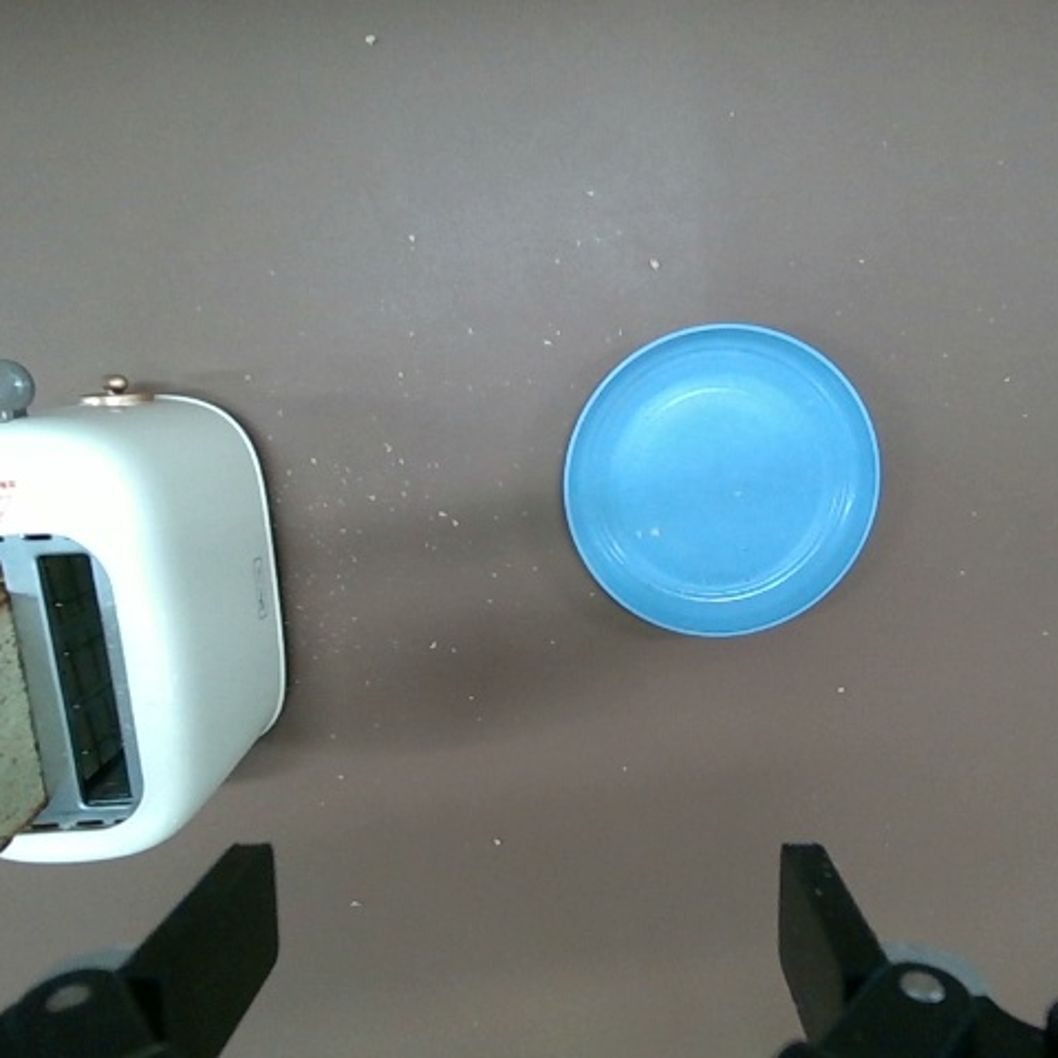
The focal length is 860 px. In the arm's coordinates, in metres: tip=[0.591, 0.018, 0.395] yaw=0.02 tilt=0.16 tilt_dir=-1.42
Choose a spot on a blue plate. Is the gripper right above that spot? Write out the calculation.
Blue plate: at (721, 479)
Where the gripper would land: (555, 483)
Gap right in the picture ~ 0.107 m
Gap up in the picture ~ 0.001 m
Picture right, in the arm's axes = (cos(yaw), sin(yaw)) = (cos(0.02), sin(0.02)) = (1.000, 0.020)
Picture up, in the arm's axes = (-sin(yaw), cos(yaw)) = (-0.020, 1.000)
Move = gap right * picture right + gap up * picture up = 0.107 * (1.000, 0.020) + 0.001 * (-0.020, 1.000) = (0.107, 0.003) m
New position = tip + move = (0.591, 0.018) + (0.107, 0.003) = (0.698, 0.021) m
Distance to move = sqrt(0.107**2 + 0.003**2) = 0.107 m
Lined up (within 0.02 m)? 0.107 >= 0.02, so no
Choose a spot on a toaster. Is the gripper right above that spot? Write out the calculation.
Toaster: at (115, 505)
Where the gripper would land: (555, 483)
Gap right in the picture ~ -0.199 m
Gap up in the picture ~ 0.025 m, ignoring height (the point only appears below the landing spot because of the viewpoint)
Picture right, in the arm's axes = (cos(yaw), sin(yaw)) = (cos(0.02), sin(0.02)) = (1.000, 0.020)
Picture up, in the arm's axes = (-sin(yaw), cos(yaw)) = (-0.020, 1.000)
Move = gap right * picture right + gap up * picture up = -0.199 * (1.000, 0.020) + 0.025 * (-0.020, 1.000) = (-0.200, 0.021) m
New position = tip + move = (0.591, 0.018) + (-0.200, 0.021) = (0.391, 0.039) m
Distance to move = sqrt((-0.200)**2 + 0.021**2) = 0.201 m
Lined up (within 0.02 m)? 0.201 >= 0.02, so no
